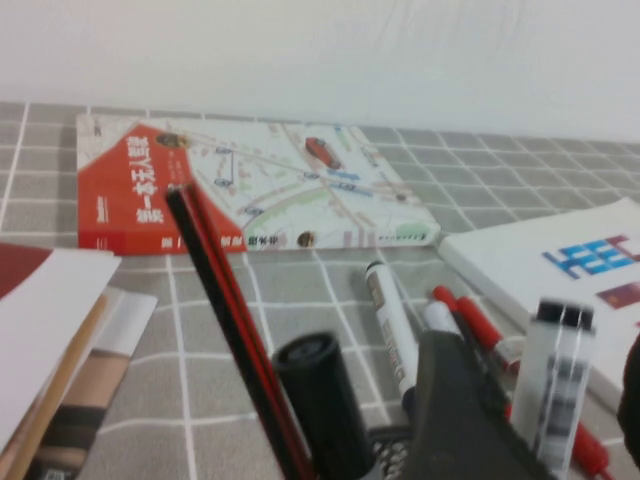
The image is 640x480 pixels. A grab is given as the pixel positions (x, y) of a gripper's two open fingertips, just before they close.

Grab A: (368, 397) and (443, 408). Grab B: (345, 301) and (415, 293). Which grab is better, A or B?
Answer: B

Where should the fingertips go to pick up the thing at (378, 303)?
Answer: [[365, 320], [412, 319]]

